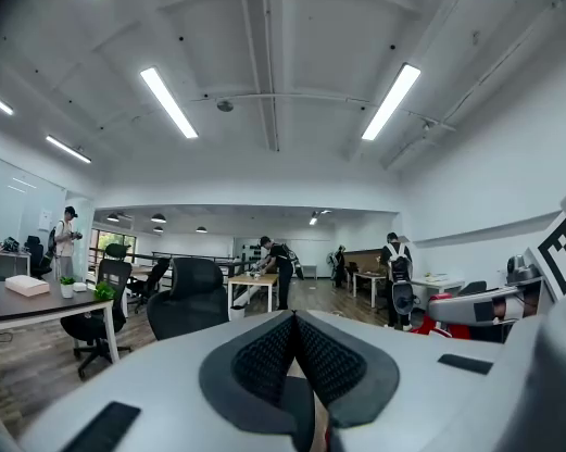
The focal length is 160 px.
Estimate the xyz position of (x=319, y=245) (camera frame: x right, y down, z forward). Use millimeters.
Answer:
(1331, 691, 5795)

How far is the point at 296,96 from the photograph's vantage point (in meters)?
1.66

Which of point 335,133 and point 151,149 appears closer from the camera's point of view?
point 335,133

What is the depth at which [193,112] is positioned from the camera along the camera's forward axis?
253.3cm

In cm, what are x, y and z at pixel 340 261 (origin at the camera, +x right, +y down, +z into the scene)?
(204.4, 126.6, 554.3)

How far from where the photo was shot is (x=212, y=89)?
2.11 metres

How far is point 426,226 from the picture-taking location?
250.4 centimetres

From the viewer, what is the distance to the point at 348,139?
9.656ft

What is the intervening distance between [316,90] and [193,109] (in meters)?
2.17

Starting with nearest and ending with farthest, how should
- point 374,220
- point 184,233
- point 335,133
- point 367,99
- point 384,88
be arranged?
point 384,88
point 367,99
point 335,133
point 374,220
point 184,233

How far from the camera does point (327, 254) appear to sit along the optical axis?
5.71 meters

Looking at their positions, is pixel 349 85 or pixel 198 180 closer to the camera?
pixel 349 85

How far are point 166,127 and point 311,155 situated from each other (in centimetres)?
318.6

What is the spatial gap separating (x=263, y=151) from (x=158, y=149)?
9.114 ft

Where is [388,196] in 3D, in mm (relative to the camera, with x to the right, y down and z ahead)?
(2294, -670, 3148)

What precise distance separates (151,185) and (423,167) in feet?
19.75

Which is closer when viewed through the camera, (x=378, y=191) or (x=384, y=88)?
(x=384, y=88)

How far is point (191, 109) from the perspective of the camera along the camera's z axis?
96.47 inches

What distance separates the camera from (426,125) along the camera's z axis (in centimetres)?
159.8

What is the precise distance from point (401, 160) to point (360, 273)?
3.21m

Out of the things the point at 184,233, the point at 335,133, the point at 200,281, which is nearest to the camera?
the point at 200,281

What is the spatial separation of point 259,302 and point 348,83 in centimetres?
475.4

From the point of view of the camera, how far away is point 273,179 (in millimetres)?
3307
